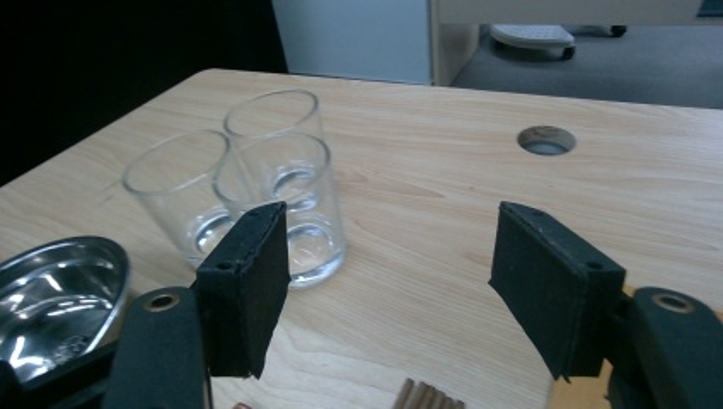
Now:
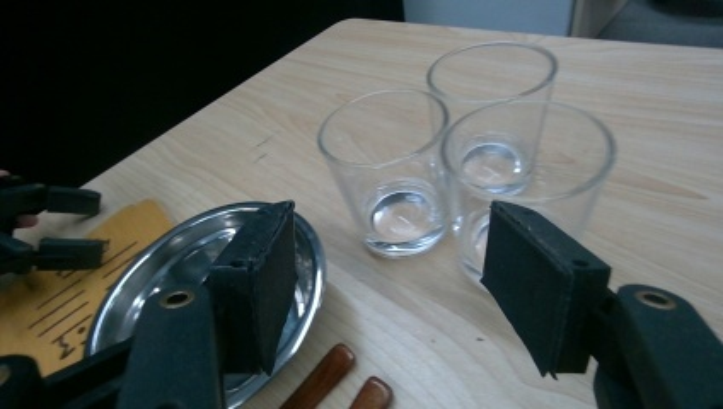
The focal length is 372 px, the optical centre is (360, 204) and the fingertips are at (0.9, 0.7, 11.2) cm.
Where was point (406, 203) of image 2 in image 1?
[226, 225]
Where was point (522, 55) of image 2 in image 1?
[300, 98]
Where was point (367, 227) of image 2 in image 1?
[190, 249]
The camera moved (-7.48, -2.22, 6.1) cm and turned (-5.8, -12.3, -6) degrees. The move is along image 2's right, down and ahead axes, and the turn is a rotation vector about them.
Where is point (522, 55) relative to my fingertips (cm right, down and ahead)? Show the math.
Match in image 1: (300, 98)
Lens distortion: small
Corrected for the turn = (300, 98) rotated by (5.8, 12.3, 6) degrees = (393, 55)
Shift in x = 393 − 522 = -129 px
Pixels from centre = 393 − 360 = 33 px
Depth = (focal length × move right − pixels from centre × move ahead) ÷ shift = (372 × (-7.48) − 33 × 6.1) ÷ (-129) = (-2782.56 − 201.3) ÷ (-129) = -2983.86 ÷ (-129) = 23.1 cm
Right of the camera = (x − centre x) × depth ÷ focal length = (522 − 360) × 23.1 ÷ 372 = 10.1 cm
Down from the camera = (y − centre y) × depth ÷ focal length = (55 − 204) × 23.1 ÷ 372 = -9.3 cm
Offset = (right, down, depth) − fingertips = (10.1, -9.3, 23.1) − (0.9, 0.7, 11.2) = (9.2, -10.0, 11.9) cm
If I closed now, would that point be between the fingertips? no
